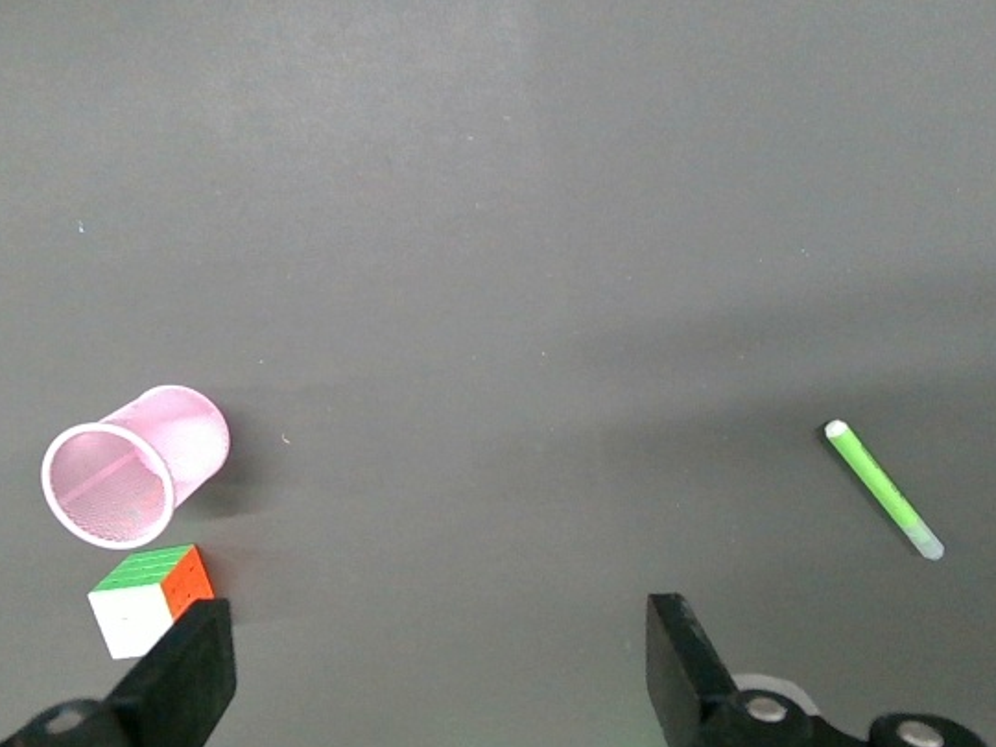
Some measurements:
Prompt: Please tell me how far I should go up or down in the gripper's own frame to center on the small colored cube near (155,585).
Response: 12.6 centimeters down.

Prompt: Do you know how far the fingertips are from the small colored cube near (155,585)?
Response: 44.2 centimeters.

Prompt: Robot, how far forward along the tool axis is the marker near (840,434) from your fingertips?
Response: 33.7 centimeters.

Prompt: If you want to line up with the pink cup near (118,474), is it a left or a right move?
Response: Left.

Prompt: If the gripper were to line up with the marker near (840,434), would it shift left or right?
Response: Right.

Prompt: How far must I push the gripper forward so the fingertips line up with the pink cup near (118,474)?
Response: 35.6 centimeters.

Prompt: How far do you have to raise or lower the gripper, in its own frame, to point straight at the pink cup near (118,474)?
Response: 4.4 centimeters down.

